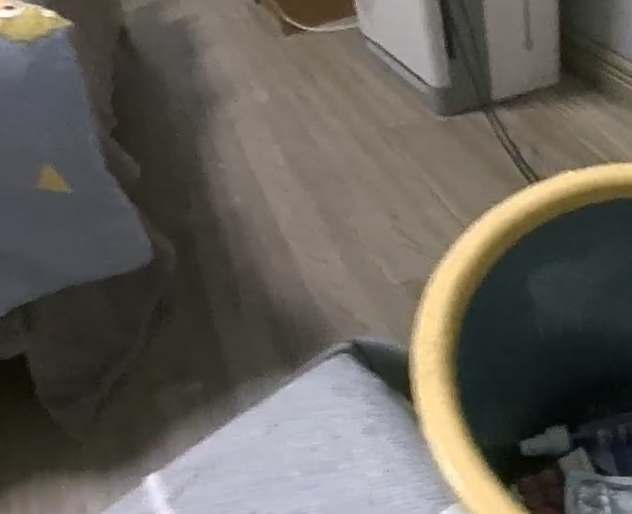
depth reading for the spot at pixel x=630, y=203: 30.4 centimeters
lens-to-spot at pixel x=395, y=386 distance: 31.0 centimeters
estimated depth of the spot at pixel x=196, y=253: 82.3 centimeters
